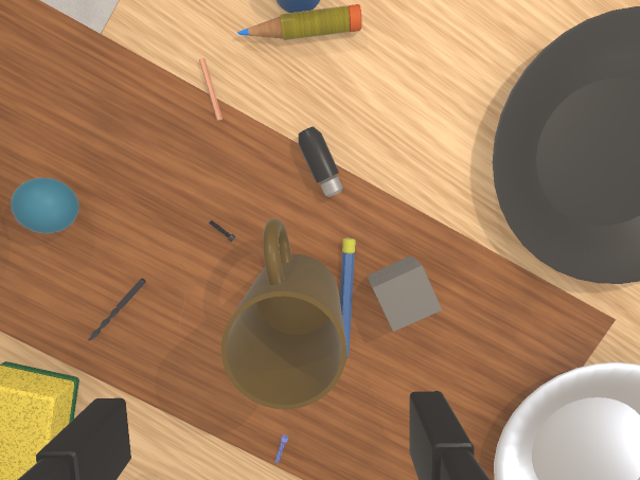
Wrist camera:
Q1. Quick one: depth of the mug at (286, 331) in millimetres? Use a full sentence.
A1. The mug at (286, 331) appears at a camera distance of 329 millimetres.

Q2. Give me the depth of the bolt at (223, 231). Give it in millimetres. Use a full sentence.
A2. The distance between the lens and the bolt at (223, 231) is 316 millimetres.

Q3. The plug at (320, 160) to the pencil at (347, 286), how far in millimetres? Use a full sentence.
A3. As the crow flies, the plug at (320, 160) to the pencil at (347, 286) is 104 millimetres.

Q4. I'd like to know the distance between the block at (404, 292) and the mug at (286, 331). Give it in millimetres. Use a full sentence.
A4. The estimated distance from the mug at (286, 331) to the block at (404, 292) is 107 millimetres.

